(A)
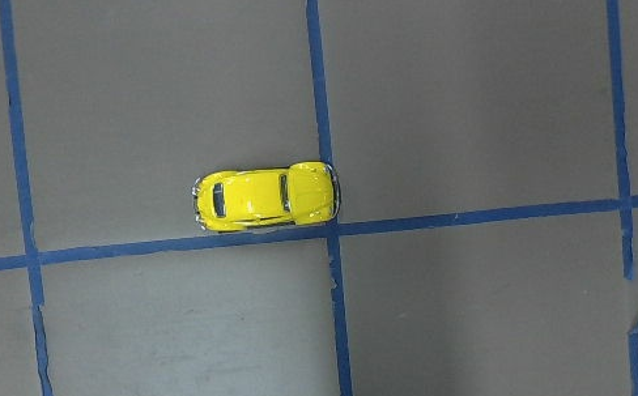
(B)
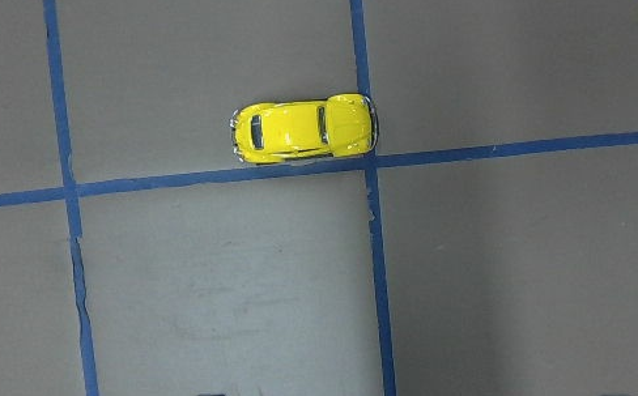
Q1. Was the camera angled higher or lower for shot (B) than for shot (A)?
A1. lower

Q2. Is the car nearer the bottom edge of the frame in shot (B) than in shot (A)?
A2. no

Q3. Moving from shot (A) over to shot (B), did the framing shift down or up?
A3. down

